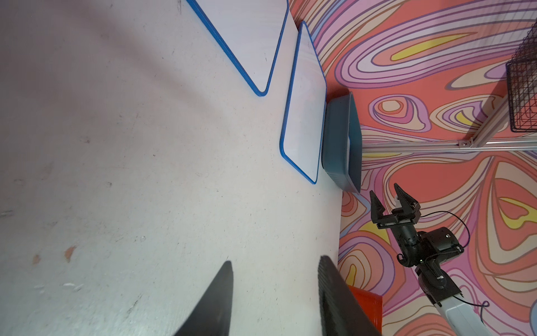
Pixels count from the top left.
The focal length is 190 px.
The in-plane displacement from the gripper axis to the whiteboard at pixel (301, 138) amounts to 6.8 centimeters to the right and 4.6 centimeters down.
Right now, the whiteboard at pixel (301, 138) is 33.4 centimeters from the gripper tips.
